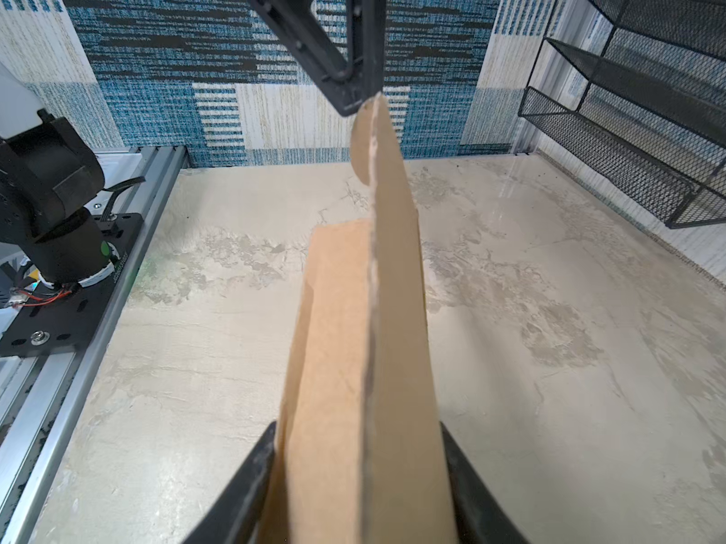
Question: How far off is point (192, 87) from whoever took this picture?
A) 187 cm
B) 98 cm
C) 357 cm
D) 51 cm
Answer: D) 51 cm

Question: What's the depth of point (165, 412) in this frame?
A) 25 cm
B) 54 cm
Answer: A) 25 cm

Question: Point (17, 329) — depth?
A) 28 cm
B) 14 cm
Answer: A) 28 cm

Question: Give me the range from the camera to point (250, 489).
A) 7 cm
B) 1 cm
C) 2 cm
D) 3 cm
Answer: A) 7 cm

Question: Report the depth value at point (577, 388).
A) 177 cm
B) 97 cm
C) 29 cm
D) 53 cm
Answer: C) 29 cm

